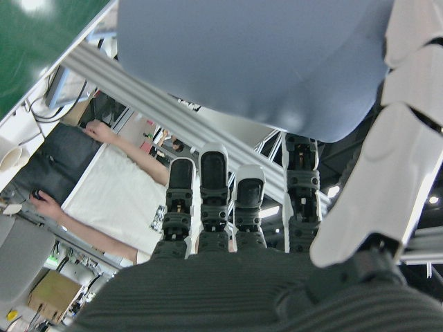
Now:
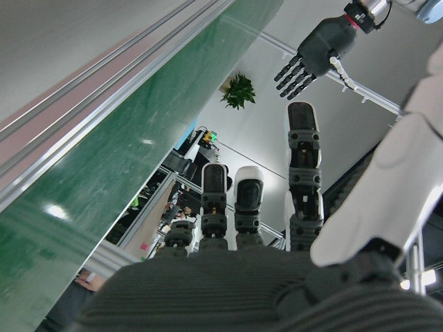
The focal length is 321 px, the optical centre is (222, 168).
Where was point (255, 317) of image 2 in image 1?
on the gripper
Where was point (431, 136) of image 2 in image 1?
moved
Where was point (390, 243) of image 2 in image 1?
on the gripper
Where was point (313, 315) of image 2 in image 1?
on the gripper
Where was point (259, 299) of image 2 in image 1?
on the gripper
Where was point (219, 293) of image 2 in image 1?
on the gripper
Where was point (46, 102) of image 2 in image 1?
out of view
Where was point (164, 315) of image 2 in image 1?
on the gripper
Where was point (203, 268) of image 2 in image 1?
on the gripper
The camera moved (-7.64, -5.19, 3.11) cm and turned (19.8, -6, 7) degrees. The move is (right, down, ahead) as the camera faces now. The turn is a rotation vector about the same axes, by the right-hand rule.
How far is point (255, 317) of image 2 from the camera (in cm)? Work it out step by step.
Match in image 1: it moves with the camera, so can't triangulate
Depth by eye ≈ 7.6 cm
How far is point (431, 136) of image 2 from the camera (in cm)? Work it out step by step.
Match in image 1: it moved, so can't triangulate
Depth by eye ≈ 7.9 cm
